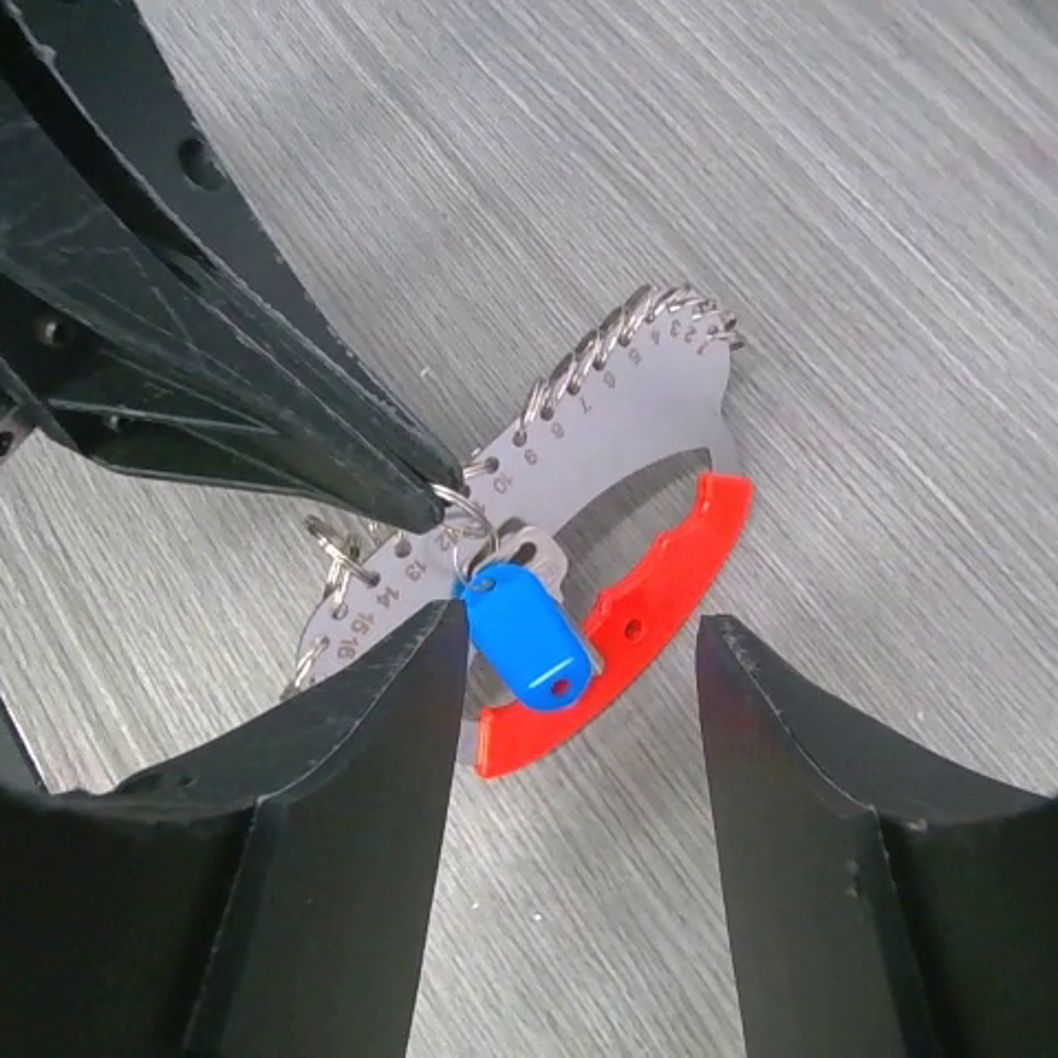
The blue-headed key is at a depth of 0.212 m.
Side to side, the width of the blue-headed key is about 0.022 m.
